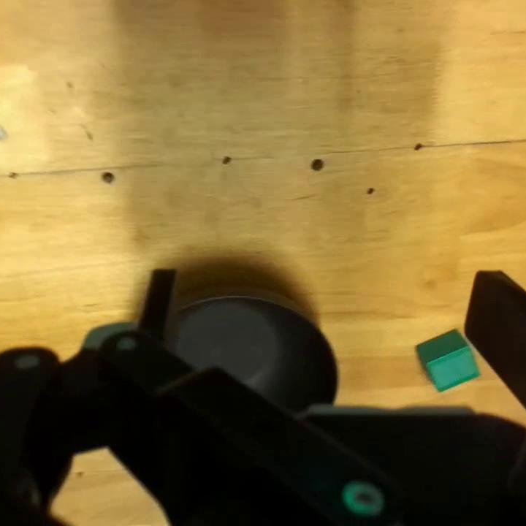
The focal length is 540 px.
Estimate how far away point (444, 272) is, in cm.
45.4
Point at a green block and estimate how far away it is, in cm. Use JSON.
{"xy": [446, 356], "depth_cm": 47.0}
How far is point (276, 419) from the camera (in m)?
0.084
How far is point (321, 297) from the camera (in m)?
0.457
